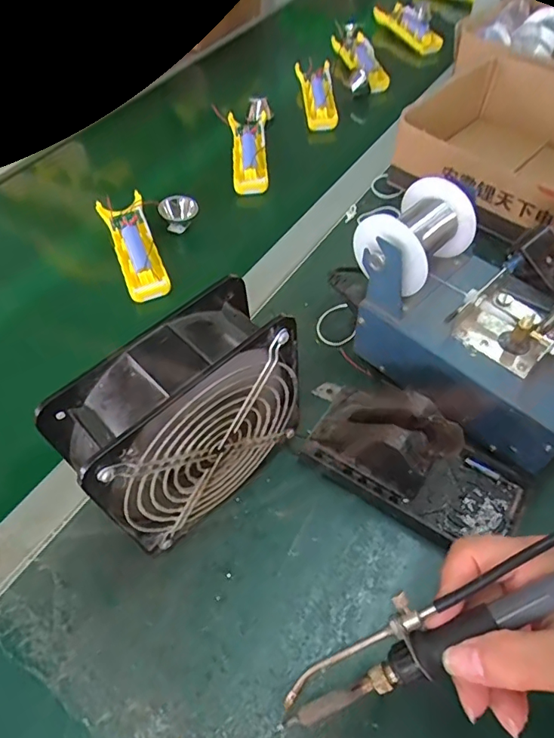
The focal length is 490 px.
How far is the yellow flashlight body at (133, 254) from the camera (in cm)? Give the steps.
Edges: (134, 192), (168, 294)
Actual size: about 11.8 cm
Apparent size = sqrt((168 - 134)^2 + (294 - 192)^2) = 108 px
Distance = focal length * actual size / apparent size = 490 * 11.8 / 108 = 53.5 cm
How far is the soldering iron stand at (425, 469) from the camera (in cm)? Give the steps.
Edges: (329, 406), (517, 522)
Actual size: about 16.1 cm
Apparent size = sqrt((517 - 329)^2 + (522 - 406)^2) = 221 px
Distance = focal length * actual size / apparent size = 490 * 16.1 / 221 = 35.7 cm
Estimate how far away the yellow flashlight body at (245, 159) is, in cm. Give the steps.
Edges: (232, 113), (236, 193)
Actual size: about 10.5 cm
Apparent size = sqrt((236 - 232)^2 + (193 - 113)^2) = 80 px
Distance = focal length * actual size / apparent size = 490 * 10.5 / 80 = 64.3 cm
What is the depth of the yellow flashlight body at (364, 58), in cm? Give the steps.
Edges: (334, 35), (379, 93)
Actual size: about 11.9 cm
Apparent size = sqrt((379 - 334)^2 + (93 - 35)^2) = 73 px
Distance = focal length * actual size / apparent size = 490 * 11.9 / 73 = 79.9 cm
